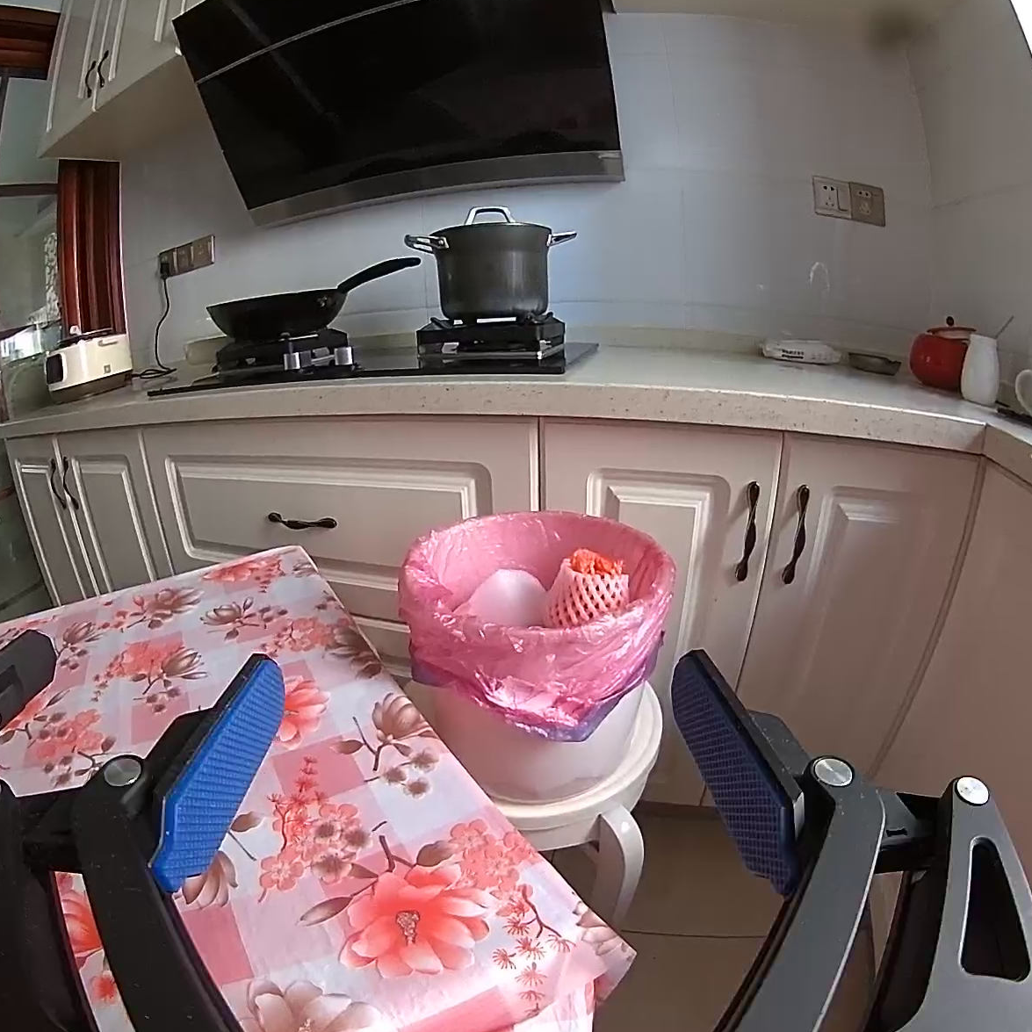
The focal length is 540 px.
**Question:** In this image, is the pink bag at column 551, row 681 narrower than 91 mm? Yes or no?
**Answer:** No

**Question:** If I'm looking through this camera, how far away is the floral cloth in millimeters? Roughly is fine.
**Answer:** Relative to the camera, the floral cloth sits at a depth of 235 mm.

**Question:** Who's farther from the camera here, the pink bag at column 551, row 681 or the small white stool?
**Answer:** Between the pink bag at column 551, row 681 and the small white stool, the one lying at greater depth is the small white stool.

